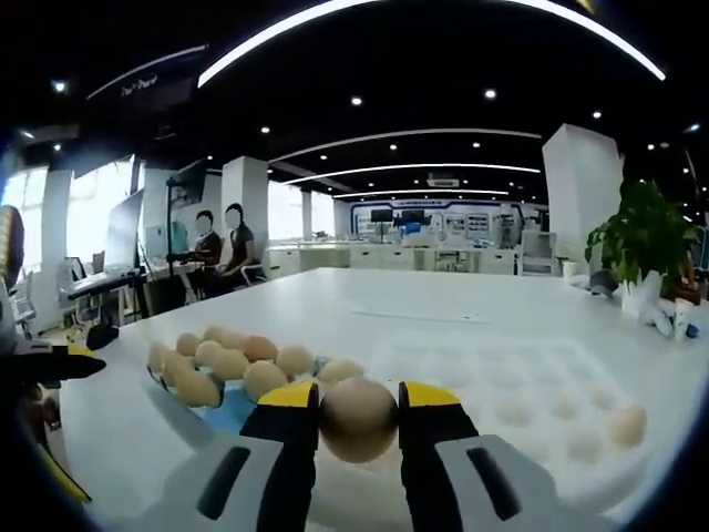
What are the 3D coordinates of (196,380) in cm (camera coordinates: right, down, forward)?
(-14.2, 9.3, 15.4)

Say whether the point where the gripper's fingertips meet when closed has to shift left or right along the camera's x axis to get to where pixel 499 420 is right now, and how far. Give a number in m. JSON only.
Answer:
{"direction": "right", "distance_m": 0.099}

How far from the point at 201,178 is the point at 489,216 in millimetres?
5916

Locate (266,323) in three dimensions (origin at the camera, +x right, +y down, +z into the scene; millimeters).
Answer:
(-191, 100, 453)

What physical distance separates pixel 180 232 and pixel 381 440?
75.27 inches

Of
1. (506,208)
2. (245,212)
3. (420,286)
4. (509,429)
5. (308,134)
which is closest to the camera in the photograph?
(509,429)

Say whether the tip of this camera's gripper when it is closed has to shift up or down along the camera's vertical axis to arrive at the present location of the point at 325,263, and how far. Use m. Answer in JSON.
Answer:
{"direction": "up", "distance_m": 0.237}

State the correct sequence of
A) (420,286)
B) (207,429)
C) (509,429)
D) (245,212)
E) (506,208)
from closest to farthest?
(509,429), (207,429), (420,286), (245,212), (506,208)

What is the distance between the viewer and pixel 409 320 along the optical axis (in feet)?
1.49

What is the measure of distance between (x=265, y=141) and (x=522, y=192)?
242.15 inches

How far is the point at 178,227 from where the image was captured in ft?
4.47

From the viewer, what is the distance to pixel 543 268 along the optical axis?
2155mm

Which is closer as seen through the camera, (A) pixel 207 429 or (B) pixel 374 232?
(A) pixel 207 429

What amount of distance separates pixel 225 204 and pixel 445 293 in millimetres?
4782

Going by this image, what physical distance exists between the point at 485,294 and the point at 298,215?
578.1 centimetres

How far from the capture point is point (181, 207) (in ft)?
4.63

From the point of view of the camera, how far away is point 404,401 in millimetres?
84

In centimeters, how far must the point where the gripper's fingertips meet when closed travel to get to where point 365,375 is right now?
10.1

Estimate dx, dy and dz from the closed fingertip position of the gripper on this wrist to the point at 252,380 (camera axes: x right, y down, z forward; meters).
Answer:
(-0.103, 0.036, 0.046)

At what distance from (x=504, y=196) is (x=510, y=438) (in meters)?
6.42

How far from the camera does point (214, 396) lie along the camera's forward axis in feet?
0.52

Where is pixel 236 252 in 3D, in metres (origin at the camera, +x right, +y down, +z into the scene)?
(-1.222, -0.229, 2.121)

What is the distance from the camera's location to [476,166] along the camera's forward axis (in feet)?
15.10

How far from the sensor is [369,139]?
3.85 meters

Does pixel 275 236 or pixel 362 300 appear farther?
pixel 275 236

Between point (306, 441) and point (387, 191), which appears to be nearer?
point (306, 441)

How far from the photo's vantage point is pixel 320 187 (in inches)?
230.71
